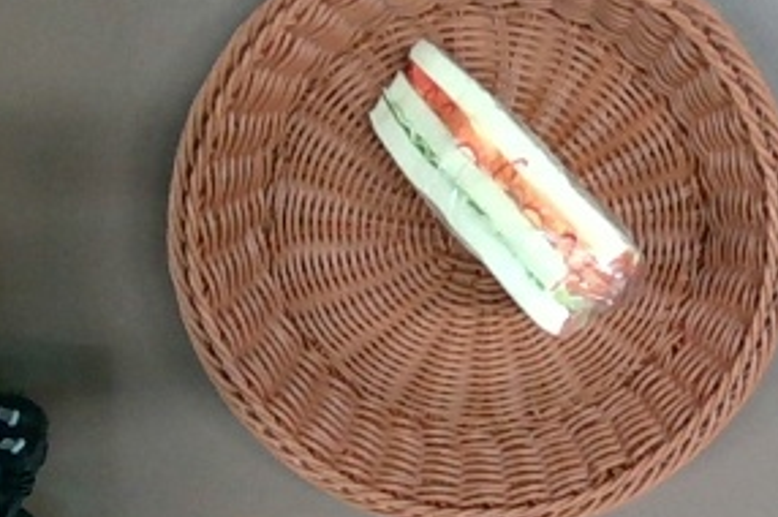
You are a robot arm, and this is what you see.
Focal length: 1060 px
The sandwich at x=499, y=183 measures 0.052 m across.
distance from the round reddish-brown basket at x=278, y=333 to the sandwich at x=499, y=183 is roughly 0.162 m
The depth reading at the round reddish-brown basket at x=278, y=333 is 0.537 m.
